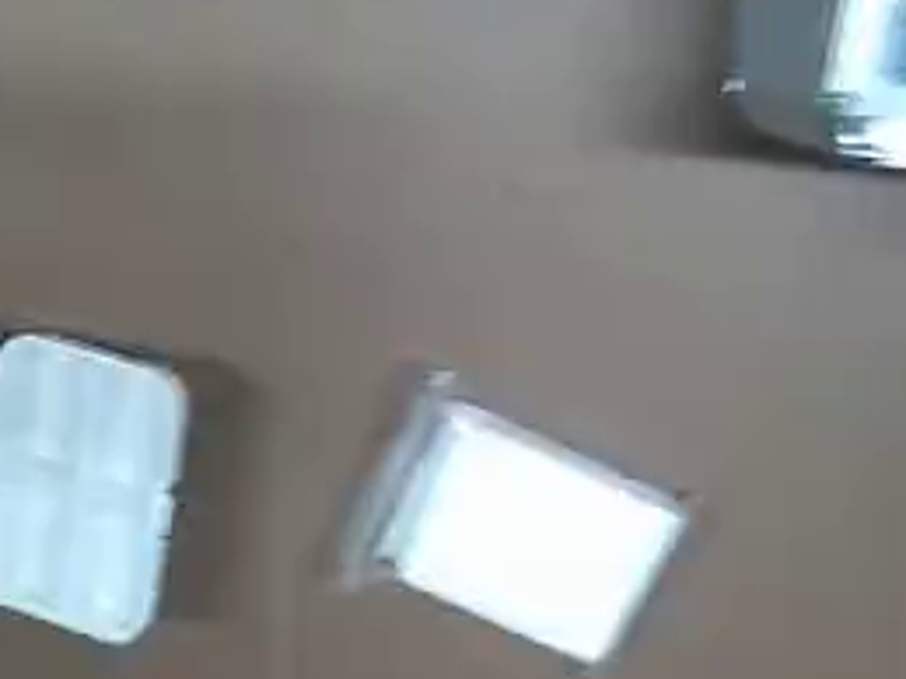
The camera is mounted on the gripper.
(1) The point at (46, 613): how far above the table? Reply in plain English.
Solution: Measured up from the table, the point at (46, 613) is at 2.1 cm.
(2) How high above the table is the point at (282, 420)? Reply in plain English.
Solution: The point at (282, 420) is 0.0 cm above the table.
